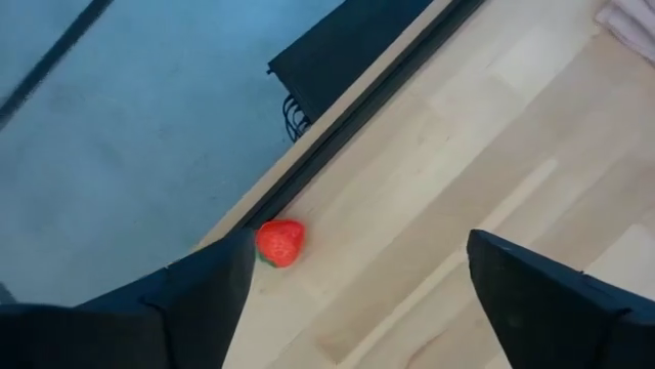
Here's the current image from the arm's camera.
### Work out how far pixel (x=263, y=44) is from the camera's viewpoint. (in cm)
122.6

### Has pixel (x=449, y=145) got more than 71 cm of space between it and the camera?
No.

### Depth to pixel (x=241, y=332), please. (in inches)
13.0

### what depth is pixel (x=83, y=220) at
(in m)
1.220

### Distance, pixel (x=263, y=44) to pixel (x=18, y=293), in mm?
1292

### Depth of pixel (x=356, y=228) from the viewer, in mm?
331

